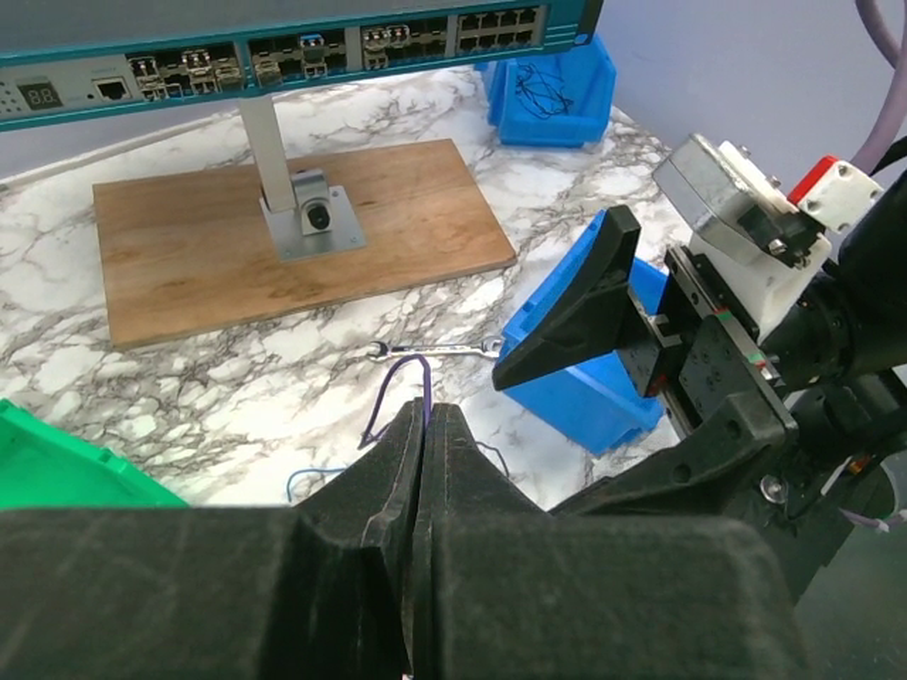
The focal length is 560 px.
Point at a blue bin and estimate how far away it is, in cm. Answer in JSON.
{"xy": [549, 99], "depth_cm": 85.9}
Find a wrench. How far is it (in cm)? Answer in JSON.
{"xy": [486, 347], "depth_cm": 60.3}
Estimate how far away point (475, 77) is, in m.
0.874
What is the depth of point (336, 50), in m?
0.345
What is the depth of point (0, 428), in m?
0.439
